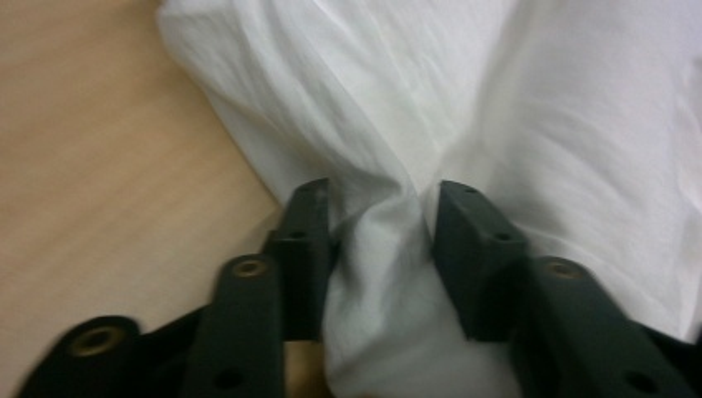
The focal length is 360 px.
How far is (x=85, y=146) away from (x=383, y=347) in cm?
12.8

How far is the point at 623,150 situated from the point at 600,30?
0.241ft

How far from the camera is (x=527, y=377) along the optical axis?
66 millimetres

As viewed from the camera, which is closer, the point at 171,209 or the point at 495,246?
the point at 495,246

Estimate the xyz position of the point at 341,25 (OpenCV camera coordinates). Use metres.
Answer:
(-0.002, -0.058, 0.120)

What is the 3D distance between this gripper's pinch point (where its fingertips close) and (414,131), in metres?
0.03

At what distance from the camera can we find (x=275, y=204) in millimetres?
131

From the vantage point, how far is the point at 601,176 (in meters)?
0.12

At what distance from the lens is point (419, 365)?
8.5 centimetres

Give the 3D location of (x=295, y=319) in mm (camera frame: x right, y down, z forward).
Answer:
(-12, 26, 78)

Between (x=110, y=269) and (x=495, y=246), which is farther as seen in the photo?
(x=110, y=269)

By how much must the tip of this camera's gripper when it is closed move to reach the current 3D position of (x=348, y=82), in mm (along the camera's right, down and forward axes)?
(-11, -44, 4)

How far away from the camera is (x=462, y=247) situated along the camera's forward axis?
8.1 centimetres

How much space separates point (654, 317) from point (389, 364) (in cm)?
7.8

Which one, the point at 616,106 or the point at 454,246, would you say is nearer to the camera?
the point at 454,246

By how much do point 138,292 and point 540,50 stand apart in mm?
192

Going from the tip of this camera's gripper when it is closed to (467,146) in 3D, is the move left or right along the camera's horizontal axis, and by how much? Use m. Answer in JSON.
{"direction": "right", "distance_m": 0.035}

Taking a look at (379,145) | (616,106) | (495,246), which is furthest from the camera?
(616,106)

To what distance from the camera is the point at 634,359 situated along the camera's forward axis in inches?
1.99

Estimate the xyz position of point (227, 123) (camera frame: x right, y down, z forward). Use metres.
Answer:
(-0.044, -0.027, 0.129)

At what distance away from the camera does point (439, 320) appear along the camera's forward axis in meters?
0.09

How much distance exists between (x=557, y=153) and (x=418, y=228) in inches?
2.62

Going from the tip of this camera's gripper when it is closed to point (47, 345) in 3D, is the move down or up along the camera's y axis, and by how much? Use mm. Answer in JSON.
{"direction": "down", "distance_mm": 38}

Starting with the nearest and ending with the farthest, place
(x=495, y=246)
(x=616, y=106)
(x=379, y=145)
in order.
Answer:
(x=495, y=246) < (x=379, y=145) < (x=616, y=106)

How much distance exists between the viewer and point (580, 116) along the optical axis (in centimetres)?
13.8

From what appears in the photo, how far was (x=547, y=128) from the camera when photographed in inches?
5.31

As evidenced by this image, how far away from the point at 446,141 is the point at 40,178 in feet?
0.48
